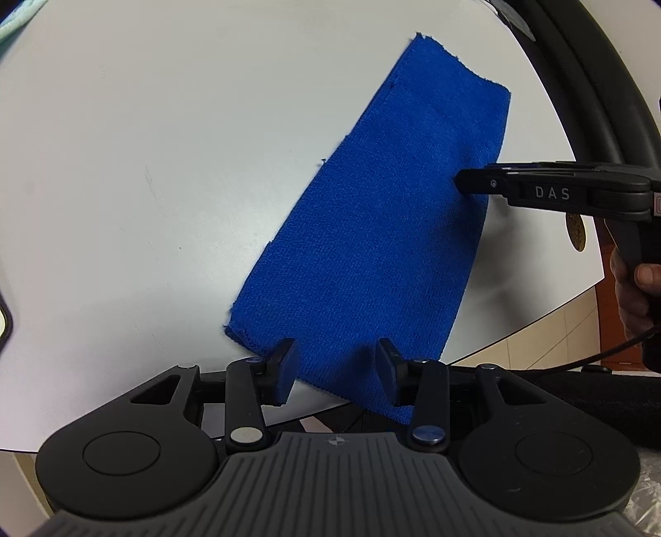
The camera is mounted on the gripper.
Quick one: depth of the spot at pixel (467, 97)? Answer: 8.9in
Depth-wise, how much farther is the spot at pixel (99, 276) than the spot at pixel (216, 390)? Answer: 1.2in
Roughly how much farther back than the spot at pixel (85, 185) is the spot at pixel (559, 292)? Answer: 4.8in
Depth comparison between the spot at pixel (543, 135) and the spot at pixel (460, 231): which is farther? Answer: the spot at pixel (543, 135)
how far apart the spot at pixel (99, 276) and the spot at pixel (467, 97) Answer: 11.8in
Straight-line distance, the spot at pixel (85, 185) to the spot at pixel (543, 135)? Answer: 16.2in
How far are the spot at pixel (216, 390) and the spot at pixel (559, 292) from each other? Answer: 11.5in
